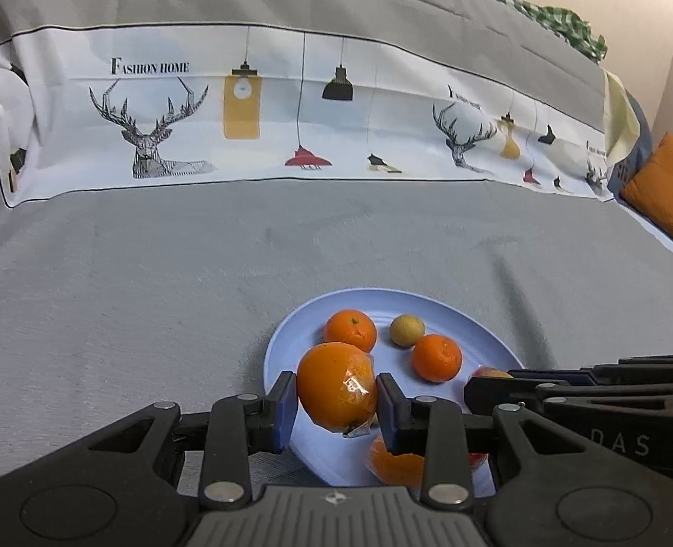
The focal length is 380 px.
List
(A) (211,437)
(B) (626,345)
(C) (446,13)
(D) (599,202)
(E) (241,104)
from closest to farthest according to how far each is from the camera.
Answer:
1. (A) (211,437)
2. (B) (626,345)
3. (E) (241,104)
4. (C) (446,13)
5. (D) (599,202)

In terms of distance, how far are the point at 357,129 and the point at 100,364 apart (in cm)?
58.6

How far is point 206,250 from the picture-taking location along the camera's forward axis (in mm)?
362

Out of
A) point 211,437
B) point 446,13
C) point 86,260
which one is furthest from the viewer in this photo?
point 446,13

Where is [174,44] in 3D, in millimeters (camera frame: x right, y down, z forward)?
(-252, -359, 480)

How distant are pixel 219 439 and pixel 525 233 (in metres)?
0.602

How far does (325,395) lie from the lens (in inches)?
5.47

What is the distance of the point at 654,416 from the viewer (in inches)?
2.64

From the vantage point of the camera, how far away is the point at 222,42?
51.0 centimetres

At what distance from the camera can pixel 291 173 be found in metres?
0.562

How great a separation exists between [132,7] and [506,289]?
2.196ft

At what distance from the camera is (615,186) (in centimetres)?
115.4

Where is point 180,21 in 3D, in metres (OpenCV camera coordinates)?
(-0.244, -0.397, 0.466)

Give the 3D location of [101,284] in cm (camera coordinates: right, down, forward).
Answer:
(-20.2, 0.7, 28.5)

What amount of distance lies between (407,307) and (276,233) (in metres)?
0.173

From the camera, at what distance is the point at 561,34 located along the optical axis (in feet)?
2.737

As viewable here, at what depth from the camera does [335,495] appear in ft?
0.193

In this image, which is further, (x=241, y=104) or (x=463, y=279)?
(x=241, y=104)

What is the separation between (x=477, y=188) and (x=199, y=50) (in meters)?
0.557

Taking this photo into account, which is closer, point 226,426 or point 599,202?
point 226,426

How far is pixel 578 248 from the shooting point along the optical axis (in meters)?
0.586

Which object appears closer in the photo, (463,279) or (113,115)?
(463,279)

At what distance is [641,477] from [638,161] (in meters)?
1.694
